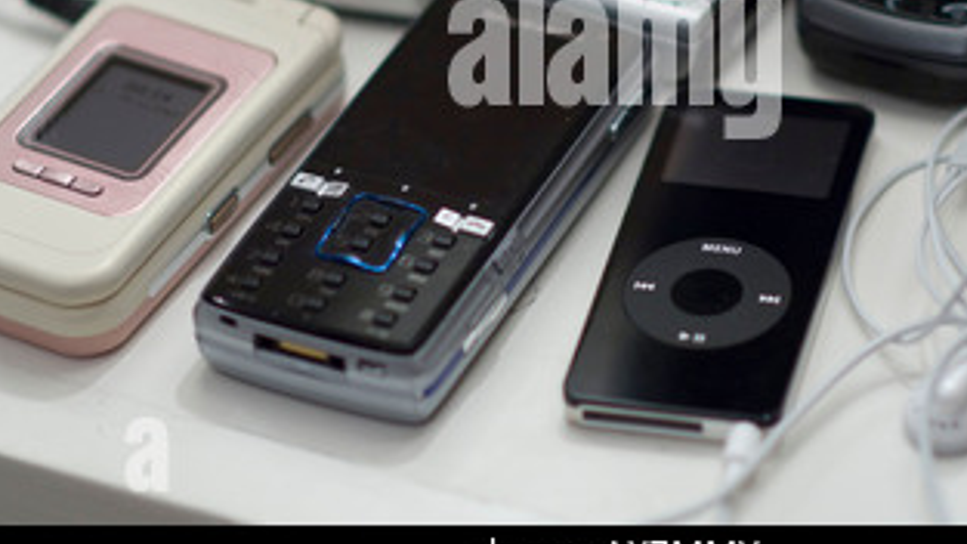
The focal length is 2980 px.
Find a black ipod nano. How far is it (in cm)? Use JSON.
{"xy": [718, 267], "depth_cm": 56.7}
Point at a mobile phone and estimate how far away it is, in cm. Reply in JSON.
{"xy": [418, 214], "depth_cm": 56.3}
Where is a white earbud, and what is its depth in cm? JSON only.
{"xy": [953, 409], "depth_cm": 53.5}
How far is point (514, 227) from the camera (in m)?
0.562
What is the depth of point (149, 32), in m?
0.602
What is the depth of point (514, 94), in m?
0.585
